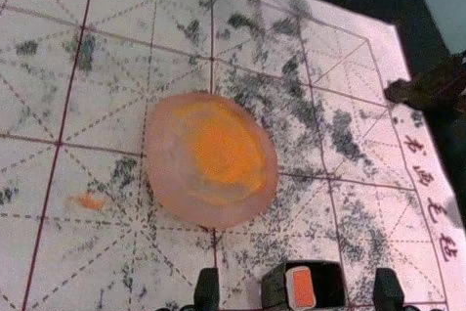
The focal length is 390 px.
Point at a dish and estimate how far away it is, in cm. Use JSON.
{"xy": [166, 169], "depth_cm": 24.7}
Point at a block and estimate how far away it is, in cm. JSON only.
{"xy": [303, 288], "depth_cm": 18.2}
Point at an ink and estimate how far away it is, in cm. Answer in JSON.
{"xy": [225, 154], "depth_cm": 26.9}
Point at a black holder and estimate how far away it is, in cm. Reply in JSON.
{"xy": [274, 291], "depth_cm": 23.5}
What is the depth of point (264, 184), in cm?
27.4
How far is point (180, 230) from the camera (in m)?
0.24
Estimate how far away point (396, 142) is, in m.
0.39
